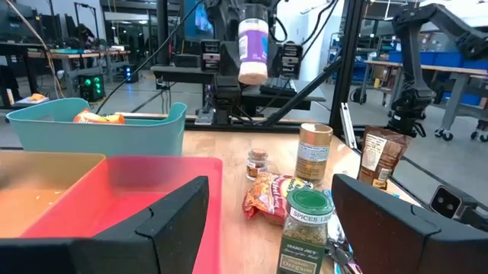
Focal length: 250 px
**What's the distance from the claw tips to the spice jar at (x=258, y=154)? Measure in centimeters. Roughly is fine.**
Around 38 cm

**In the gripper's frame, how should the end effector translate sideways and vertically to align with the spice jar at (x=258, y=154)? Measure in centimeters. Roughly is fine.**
1 cm right / 14 cm down

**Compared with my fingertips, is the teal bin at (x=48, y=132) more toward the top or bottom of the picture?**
Top

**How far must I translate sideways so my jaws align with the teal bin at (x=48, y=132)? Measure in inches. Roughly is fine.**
12 in left

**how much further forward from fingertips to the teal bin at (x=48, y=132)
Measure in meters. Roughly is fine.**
Around 0.26 m

